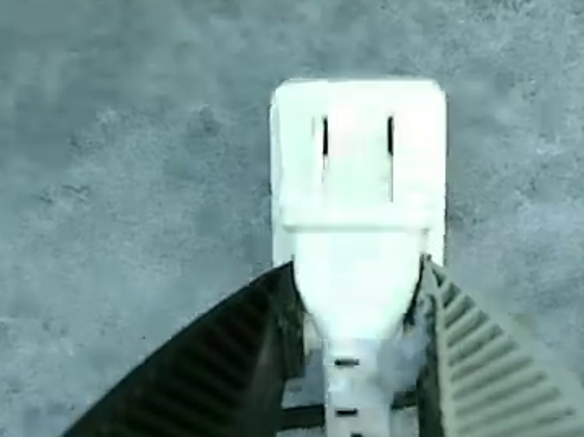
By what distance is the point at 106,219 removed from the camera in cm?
12.8

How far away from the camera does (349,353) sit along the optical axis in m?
0.119

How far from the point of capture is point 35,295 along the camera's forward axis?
0.446 feet

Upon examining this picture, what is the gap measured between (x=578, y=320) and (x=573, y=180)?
0.027 metres

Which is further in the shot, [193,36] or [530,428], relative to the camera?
[193,36]

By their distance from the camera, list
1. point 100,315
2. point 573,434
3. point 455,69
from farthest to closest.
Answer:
point 100,315
point 455,69
point 573,434

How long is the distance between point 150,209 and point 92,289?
0.020 meters

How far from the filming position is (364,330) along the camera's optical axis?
118mm

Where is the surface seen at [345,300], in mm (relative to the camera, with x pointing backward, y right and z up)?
(-117, 8, -13)

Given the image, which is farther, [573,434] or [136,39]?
[136,39]

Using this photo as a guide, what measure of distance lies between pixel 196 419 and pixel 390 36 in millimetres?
61

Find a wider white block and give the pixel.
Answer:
(358, 141)

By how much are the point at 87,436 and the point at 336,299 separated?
0.043 metres

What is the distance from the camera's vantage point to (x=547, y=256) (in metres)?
0.122

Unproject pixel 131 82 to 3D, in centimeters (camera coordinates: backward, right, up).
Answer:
(-11.7, -2.5, 2.1)

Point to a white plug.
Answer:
(354, 264)

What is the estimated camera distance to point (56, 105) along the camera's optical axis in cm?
12.0

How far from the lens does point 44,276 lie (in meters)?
0.134

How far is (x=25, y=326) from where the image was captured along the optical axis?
139 mm
